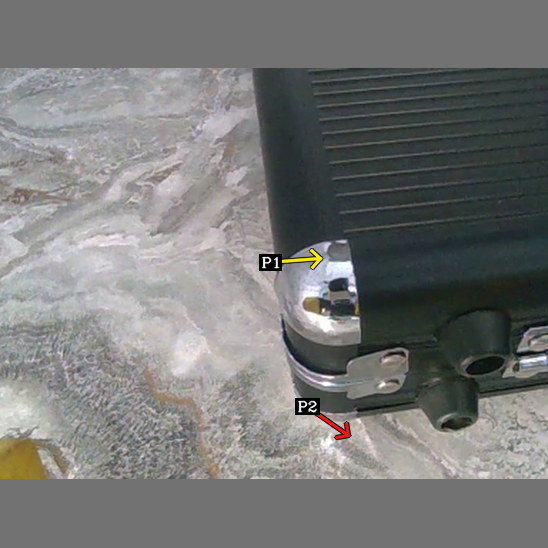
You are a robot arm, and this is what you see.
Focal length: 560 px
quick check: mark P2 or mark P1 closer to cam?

mark P1

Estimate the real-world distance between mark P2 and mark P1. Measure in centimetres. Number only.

6.6

